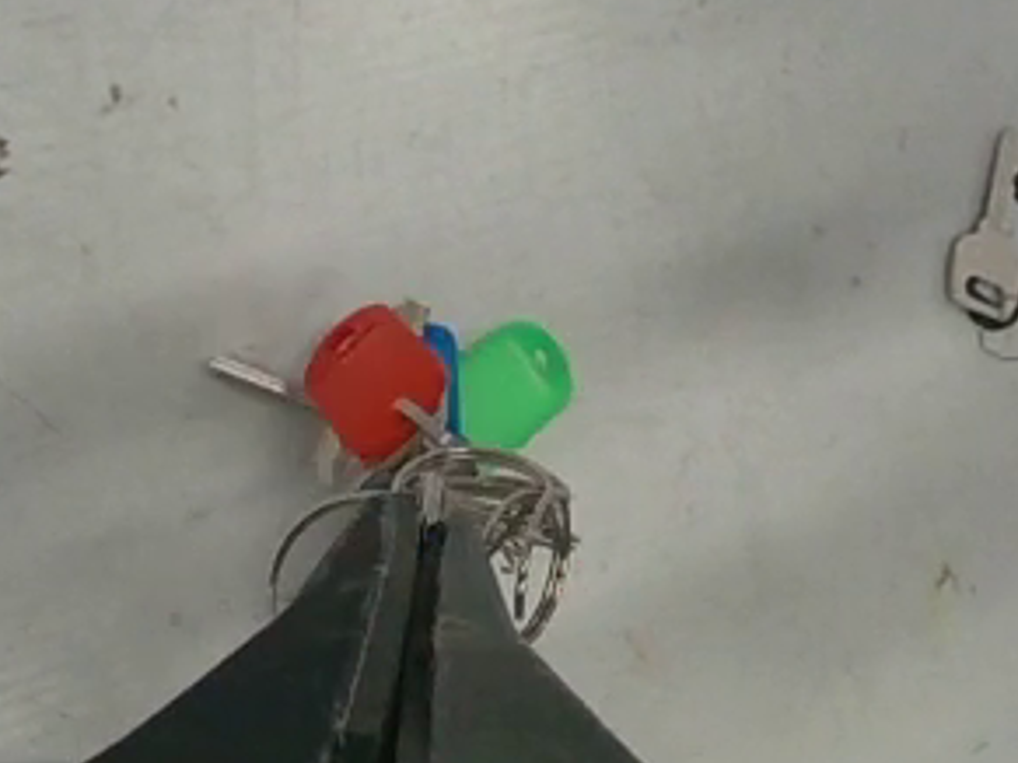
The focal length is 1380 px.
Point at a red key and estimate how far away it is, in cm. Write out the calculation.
Position in the image: (376, 362)
Edge pixels: (329, 426), (418, 337)
Apparent size = √((418 - 329)² + (426 - 337)²) = 126 px
Real size ≈ 2.5 cm
Distance = focal length · real size / apparent size = 1380 · 2.5 / 126 = 27.4 cm
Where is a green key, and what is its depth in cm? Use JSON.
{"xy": [515, 379], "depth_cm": 28.0}
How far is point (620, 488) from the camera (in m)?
0.316
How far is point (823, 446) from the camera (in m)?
0.346
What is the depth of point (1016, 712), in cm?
38.3
